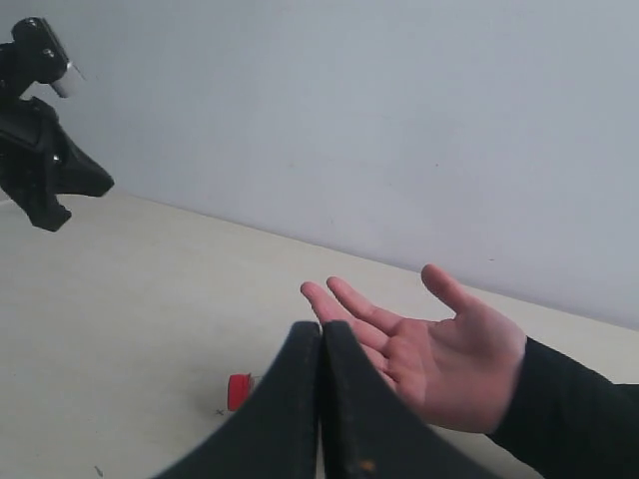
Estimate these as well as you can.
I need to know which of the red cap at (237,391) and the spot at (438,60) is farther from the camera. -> The spot at (438,60)
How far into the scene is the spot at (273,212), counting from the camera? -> About 806mm
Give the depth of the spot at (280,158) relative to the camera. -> About 765mm
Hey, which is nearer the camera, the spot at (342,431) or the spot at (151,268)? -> The spot at (342,431)
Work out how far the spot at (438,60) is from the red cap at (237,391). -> About 464mm
